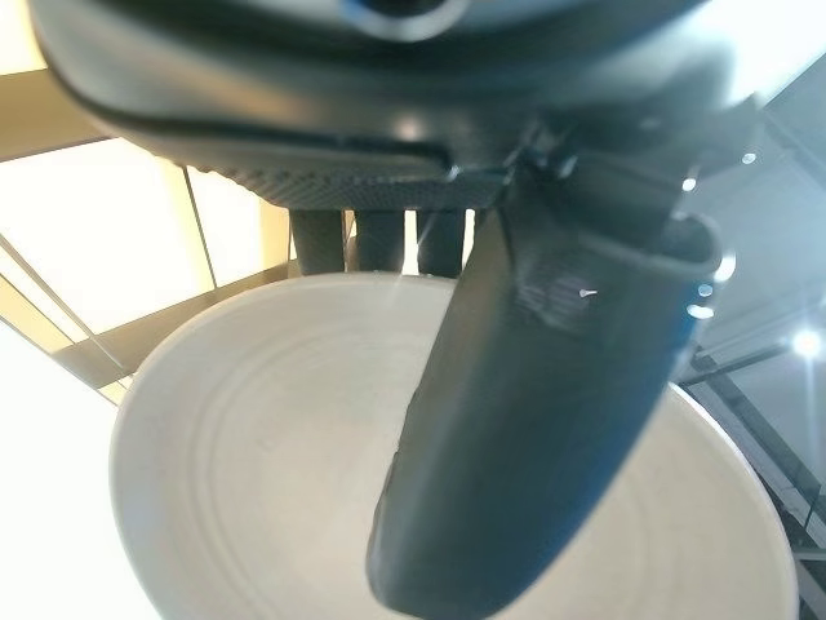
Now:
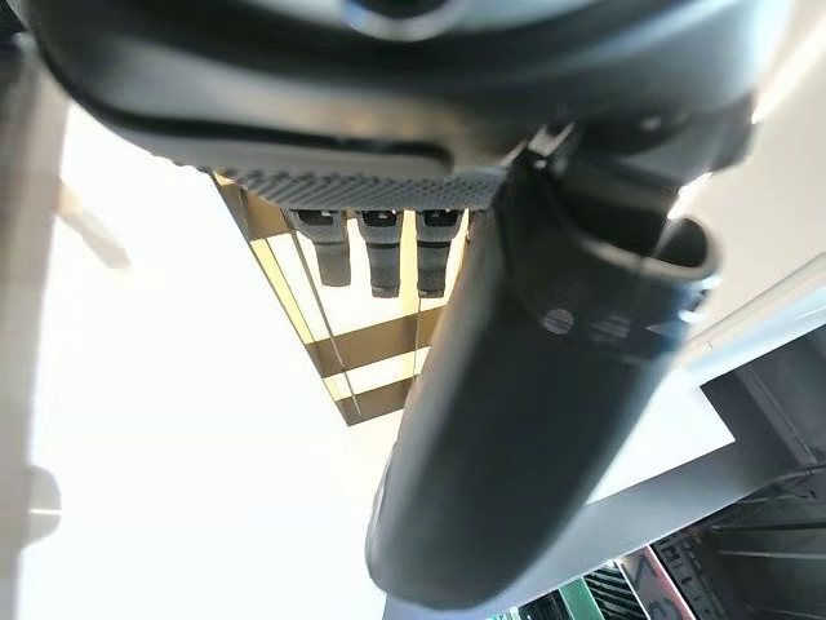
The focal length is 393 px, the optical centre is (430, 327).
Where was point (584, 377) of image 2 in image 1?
on the gripper
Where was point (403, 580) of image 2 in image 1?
on the gripper
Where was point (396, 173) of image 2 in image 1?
on the gripper
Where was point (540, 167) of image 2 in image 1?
on the gripper
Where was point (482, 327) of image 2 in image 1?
on the gripper
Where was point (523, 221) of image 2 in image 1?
on the gripper
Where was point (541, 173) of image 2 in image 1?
on the gripper
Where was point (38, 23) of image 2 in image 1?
on the gripper
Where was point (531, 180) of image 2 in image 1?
on the gripper
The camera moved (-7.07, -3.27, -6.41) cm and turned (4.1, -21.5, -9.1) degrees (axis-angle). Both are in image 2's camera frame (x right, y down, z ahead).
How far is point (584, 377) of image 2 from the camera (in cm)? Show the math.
In image 1: it moves with the camera, so can't triangulate
Depth ≈ 5.7 cm
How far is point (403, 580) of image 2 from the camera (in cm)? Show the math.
In image 1: it moves with the camera, so can't triangulate
Depth ≈ 8.6 cm
